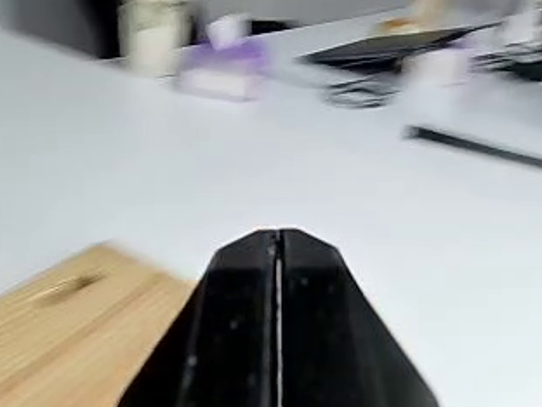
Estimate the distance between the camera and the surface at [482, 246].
Its depth is about 45.1 centimetres.

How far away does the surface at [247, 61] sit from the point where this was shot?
Maybe 70.5 centimetres.

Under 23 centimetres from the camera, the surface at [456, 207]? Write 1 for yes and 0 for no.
0

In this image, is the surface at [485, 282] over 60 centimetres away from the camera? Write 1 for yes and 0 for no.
0

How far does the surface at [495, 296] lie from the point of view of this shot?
I'd estimate 38.6 centimetres.

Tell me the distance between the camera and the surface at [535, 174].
The depth is 61.9 centimetres.

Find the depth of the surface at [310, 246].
I'd say 8.6 centimetres.

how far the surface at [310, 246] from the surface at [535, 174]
The distance is about 61.8 centimetres.

